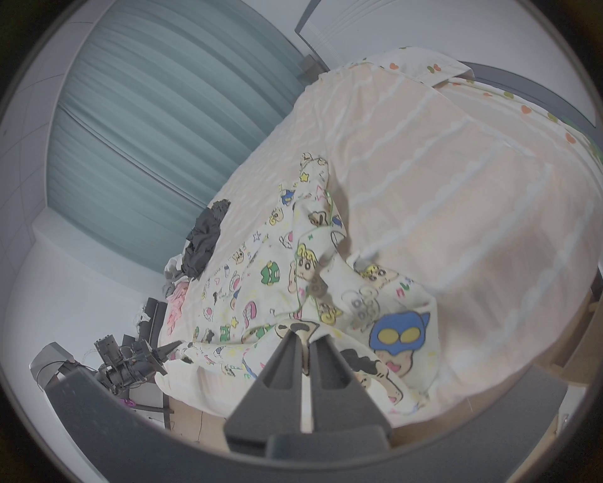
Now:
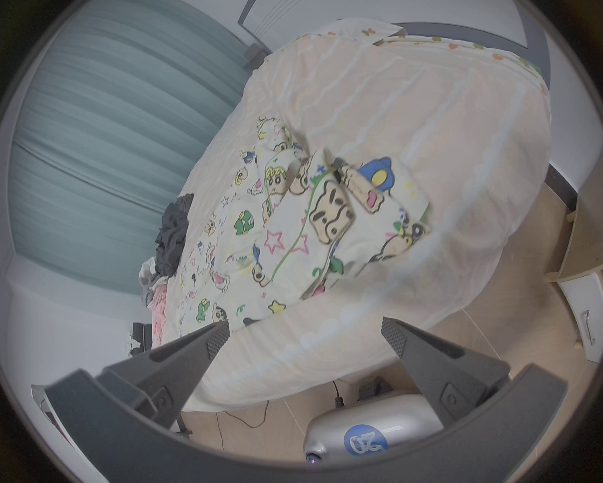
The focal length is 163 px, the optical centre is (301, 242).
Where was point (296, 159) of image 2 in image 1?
[331, 244]
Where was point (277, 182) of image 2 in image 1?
[306, 268]
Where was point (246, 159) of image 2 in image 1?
[284, 199]
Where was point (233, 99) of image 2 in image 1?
[283, 108]
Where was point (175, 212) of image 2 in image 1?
[209, 218]
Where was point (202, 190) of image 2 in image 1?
[239, 203]
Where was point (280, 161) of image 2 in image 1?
[314, 242]
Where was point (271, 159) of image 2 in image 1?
[306, 233]
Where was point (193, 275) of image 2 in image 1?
[215, 294]
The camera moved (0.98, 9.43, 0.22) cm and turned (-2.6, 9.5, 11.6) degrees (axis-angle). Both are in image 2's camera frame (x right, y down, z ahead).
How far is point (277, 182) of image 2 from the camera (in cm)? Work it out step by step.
Match in image 1: (306, 268)
Lens distortion: small
Without the rotation = (306, 268) rotated by (2.6, -9.5, -11.6) degrees = (283, 262)
Disparity in y = 262 − 182 = 80 px
Pixels from centre = 262 − 242 = 20 px
Depth = (focal length × move down − pixels from centre × move ahead) ÷ disparity = (163 × 9.43 − 20 × 0.22) ÷ 80 = (1537.09 − 4.4) ÷ 80 = 1532.69 ÷ 80 = 19.2 cm
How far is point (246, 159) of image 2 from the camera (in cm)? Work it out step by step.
Match in image 1: (284, 199)
Lens distortion: too large to triangulate
Depth by eye ≈ 34.1 cm
